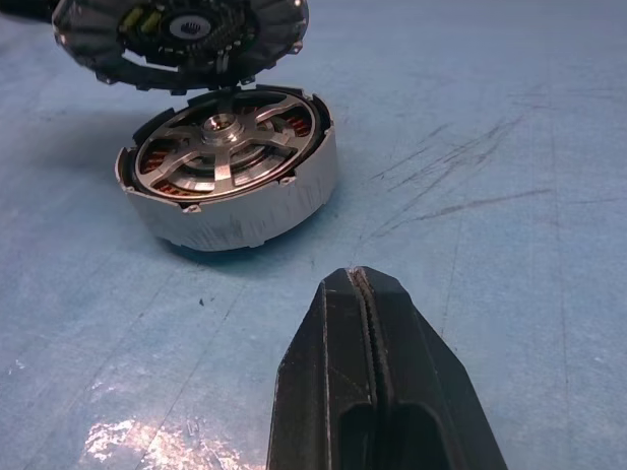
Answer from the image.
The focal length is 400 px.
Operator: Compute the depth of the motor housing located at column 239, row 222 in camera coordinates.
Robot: Estimated at 15.2 centimetres.
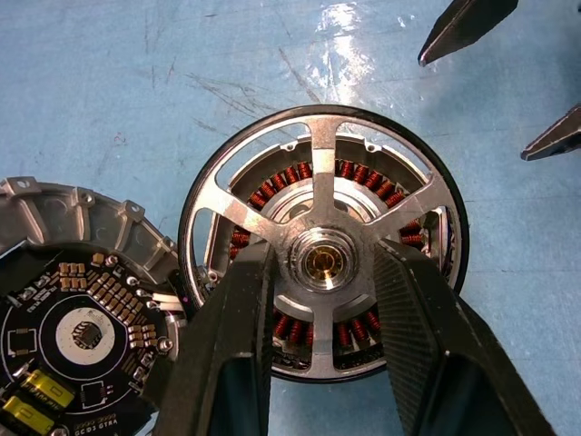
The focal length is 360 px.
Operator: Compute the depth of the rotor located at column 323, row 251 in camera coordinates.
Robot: Estimated at 10.1 centimetres.
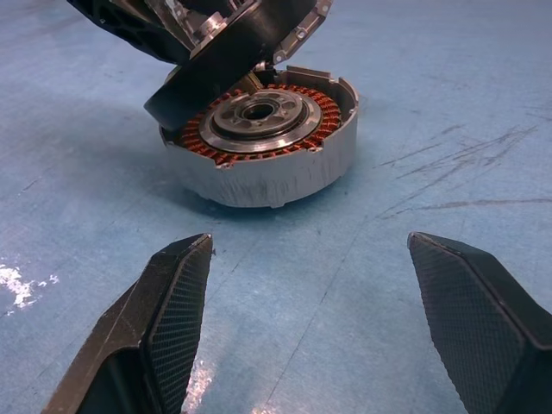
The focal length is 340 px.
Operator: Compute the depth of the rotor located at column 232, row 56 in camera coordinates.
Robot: Estimated at 12.0 centimetres.
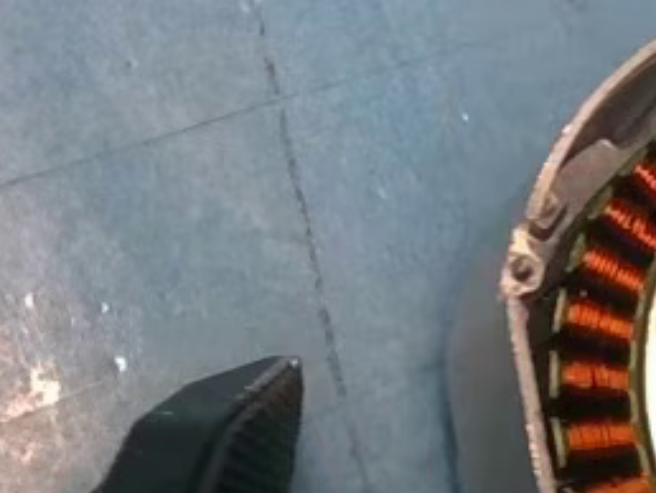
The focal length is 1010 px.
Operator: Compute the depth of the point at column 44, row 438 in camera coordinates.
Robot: Estimated at 11.0 centimetres.
